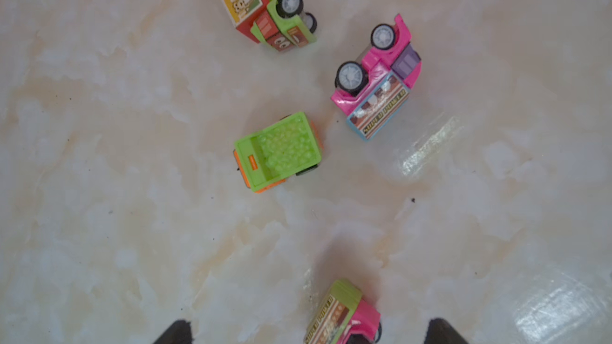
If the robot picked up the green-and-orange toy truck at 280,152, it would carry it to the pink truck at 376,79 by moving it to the right in the frame.
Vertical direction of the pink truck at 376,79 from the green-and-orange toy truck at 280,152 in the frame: up
